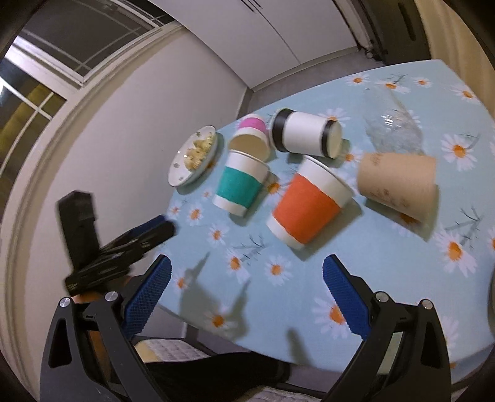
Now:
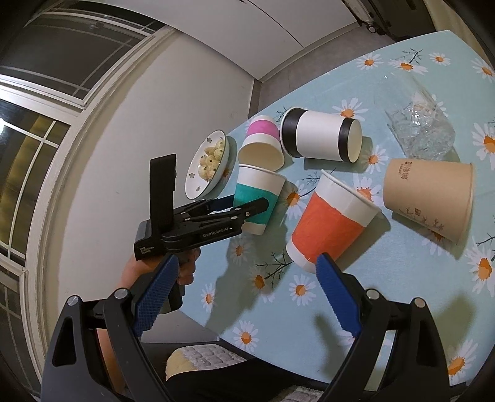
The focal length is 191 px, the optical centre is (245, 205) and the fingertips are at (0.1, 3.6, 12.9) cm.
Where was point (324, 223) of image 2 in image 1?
[304, 197]
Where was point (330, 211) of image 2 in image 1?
[310, 186]
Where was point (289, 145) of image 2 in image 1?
[276, 138]
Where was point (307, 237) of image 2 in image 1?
[289, 210]
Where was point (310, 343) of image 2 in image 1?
[283, 323]
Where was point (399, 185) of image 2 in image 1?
[371, 171]
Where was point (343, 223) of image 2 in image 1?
[320, 198]
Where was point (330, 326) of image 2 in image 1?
[305, 305]
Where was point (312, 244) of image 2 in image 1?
[293, 216]
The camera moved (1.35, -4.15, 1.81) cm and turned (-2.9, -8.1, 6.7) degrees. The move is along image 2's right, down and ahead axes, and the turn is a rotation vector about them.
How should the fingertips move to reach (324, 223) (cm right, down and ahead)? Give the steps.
Match in image 1: (304, 197)
Lens distortion: small
Without the rotation = (304, 197) rotated by (2.9, 8.1, -6.7) degrees = (333, 178)
Shift in y = 178 - 223 = -45 px
Pixels from centre = 178 - 205 = -27 px
Depth = (focal length × move down - pixels from centre × move ahead) / shift = (191 × (-4.15) - (-27) × 1.81) / (-45) = (-792.65 - (-48.87)) / (-45) = -743.78 / (-45) = 16.5 cm
Right of the camera ≈ 7.4 cm
Down from the camera ≈ 1.6 cm
From the fingertips = (right, down, depth) - fingertips = (7.4, 1.6, 16.5) - (0.1, 3.6, 12.9) = (7.3, -2.0, 3.6) cm
Is that point where the fingertips would close? no
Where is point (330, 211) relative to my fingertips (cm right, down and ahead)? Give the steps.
Match in image 1: (310, 186)
Lens distortion: small
Without the rotation = (310, 186) rotated by (2.9, 8.1, -6.7) degrees = (339, 165)
Shift in y = 165 - 211 = -46 px
Pixels from centre = 165 - 205 = -40 px
Depth = (focal length × move down - pixels from centre × move ahead) / shift = (191 × (-4.15) - (-40) × 1.81) / (-46) = (-792.65 - (-72.4)) / (-46) = -720.25 / (-46) = 15.7 cm
Right of the camera ≈ 7.6 cm
Down from the camera ≈ 0.5 cm
From the fingertips = (right, down, depth) - fingertips = (7.6, 0.5, 15.7) - (0.1, 3.6, 12.9) = (7.5, -3.1, 2.8) cm
Is that point where the fingertips would close? no
